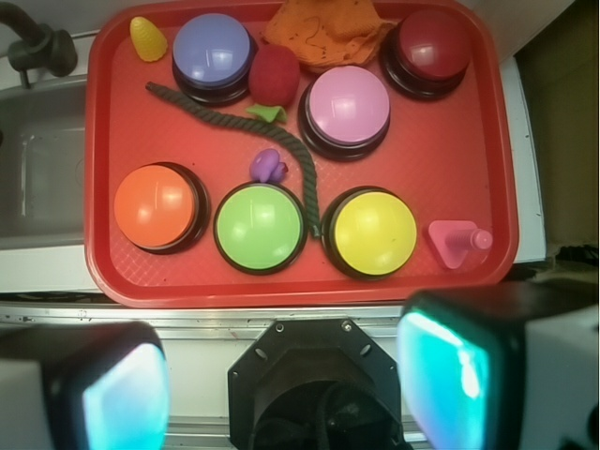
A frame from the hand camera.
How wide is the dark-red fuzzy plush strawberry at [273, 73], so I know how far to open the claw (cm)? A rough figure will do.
Width-wise, the dark-red fuzzy plush strawberry at [273, 73] comes in at 4 cm.
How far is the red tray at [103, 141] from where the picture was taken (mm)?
From the lens, the red tray at [103, 141] is about 292 mm away.
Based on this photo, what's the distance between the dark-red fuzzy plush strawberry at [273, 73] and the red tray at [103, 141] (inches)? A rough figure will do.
Between the dark-red fuzzy plush strawberry at [273, 73] and the red tray at [103, 141], the distance is 7 in.
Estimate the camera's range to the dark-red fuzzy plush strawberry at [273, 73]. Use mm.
In camera coordinates, the dark-red fuzzy plush strawberry at [273, 73] has a depth of 259 mm.
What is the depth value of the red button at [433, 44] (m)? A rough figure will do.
The camera sees the red button at [433, 44] at a depth of 0.27 m.
